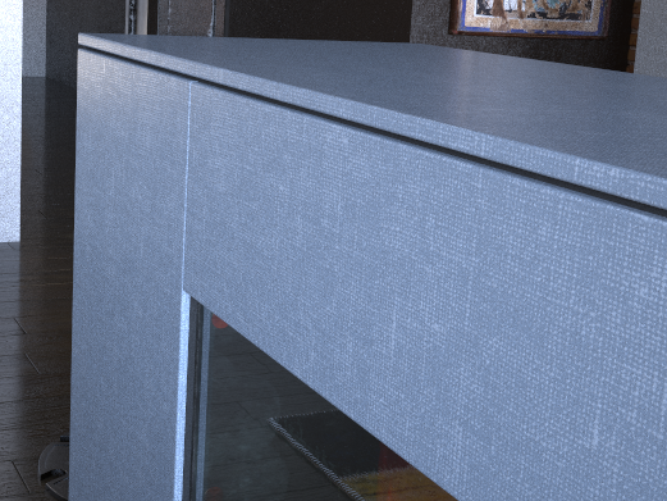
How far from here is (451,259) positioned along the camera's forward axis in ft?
2.73

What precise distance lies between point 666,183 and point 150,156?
34.9 inches

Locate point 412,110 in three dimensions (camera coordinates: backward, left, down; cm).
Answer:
(-90, -6, -11)

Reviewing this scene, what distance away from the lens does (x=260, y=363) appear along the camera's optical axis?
3.91ft

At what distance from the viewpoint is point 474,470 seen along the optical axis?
82 centimetres

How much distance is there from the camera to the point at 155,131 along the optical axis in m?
1.39

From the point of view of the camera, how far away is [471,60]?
1573 mm

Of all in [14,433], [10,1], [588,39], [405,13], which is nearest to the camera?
[14,433]

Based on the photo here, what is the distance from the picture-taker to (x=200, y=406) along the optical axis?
136cm

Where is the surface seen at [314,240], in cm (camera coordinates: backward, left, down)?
(-102, 2, -1)

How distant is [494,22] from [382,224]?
375 cm

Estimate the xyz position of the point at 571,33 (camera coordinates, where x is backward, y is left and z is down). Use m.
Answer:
(-4.70, -0.99, -0.90)

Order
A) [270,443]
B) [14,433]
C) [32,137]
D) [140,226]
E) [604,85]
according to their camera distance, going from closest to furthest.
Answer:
[270,443] < [604,85] < [140,226] < [14,433] < [32,137]

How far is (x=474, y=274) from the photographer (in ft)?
2.65

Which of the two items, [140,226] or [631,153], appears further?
[140,226]

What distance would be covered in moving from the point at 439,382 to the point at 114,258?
0.82 m

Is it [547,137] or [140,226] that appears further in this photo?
[140,226]

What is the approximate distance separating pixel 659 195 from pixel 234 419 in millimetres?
720

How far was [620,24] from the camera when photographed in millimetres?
4875

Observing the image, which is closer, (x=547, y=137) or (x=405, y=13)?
(x=547, y=137)

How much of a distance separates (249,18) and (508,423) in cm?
517

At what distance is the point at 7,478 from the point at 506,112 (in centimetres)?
150

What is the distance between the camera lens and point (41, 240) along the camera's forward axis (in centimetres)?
391
